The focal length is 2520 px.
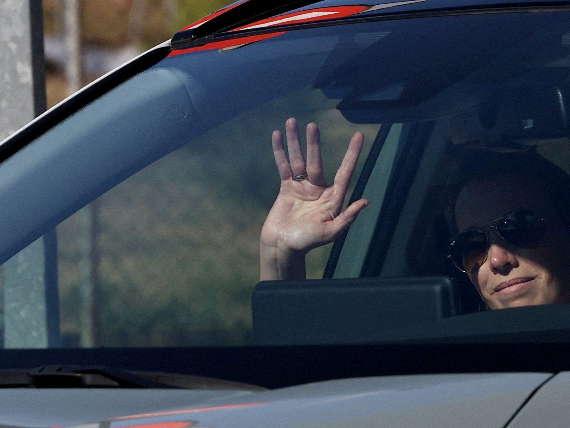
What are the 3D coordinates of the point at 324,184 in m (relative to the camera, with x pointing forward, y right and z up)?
(4.58, 0.07, 0.05)

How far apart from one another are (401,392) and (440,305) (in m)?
0.75

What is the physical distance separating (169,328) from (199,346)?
50 centimetres

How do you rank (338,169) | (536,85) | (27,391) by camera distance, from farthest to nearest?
(338,169)
(536,85)
(27,391)

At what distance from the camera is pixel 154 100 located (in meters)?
4.44

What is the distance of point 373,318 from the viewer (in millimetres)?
3353

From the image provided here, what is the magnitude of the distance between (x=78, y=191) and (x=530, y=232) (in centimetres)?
83

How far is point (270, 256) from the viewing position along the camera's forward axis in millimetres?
4561

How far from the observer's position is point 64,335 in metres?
3.84

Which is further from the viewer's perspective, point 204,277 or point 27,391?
point 204,277

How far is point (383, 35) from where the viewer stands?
4162 mm

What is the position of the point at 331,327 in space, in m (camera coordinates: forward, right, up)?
(3.36, 0.06, -0.15)

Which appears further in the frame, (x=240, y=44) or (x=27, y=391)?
(x=240, y=44)

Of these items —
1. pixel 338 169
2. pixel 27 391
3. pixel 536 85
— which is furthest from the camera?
pixel 338 169

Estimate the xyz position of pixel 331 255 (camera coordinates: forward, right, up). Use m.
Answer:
(4.85, 0.09, -0.08)

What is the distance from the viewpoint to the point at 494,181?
402 centimetres

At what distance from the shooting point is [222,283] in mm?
4595

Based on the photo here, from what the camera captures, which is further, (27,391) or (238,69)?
(238,69)

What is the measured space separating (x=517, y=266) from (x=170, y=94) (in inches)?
33.6

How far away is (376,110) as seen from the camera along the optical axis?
4435mm

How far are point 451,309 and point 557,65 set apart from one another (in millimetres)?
594

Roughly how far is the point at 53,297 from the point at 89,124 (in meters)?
0.66

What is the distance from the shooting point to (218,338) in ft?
11.9
